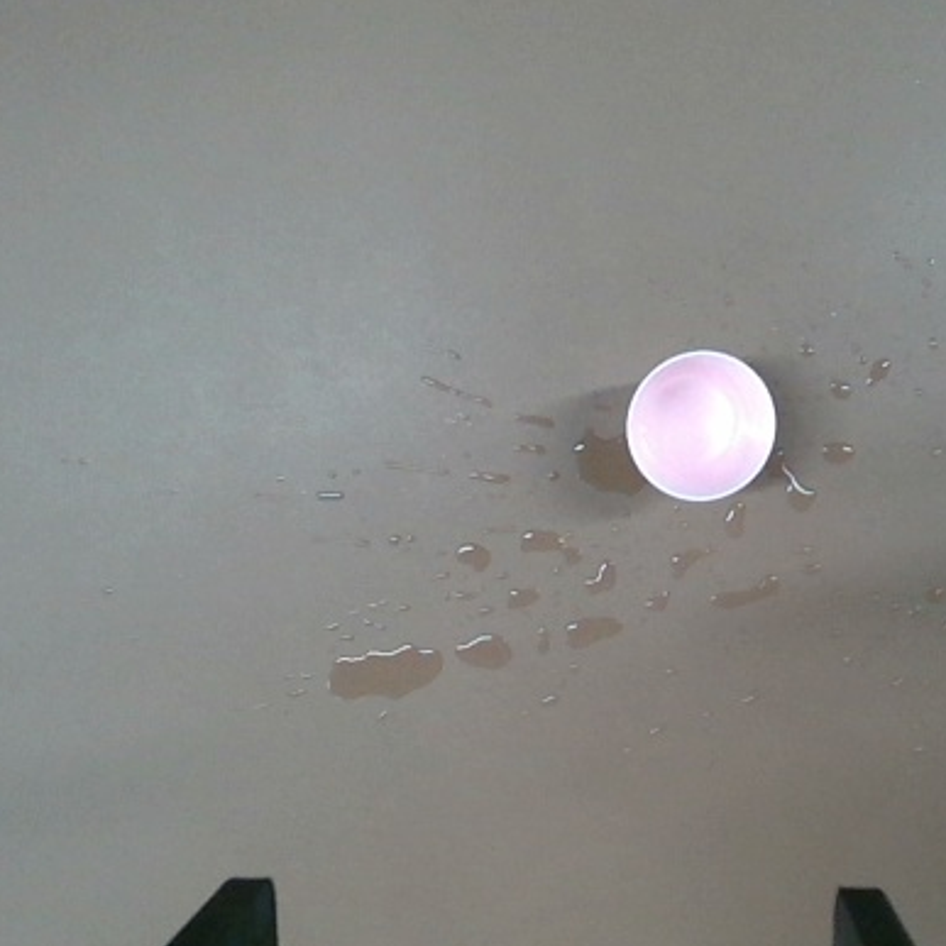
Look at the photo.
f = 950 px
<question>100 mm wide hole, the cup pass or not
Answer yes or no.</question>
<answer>Yes.</answer>
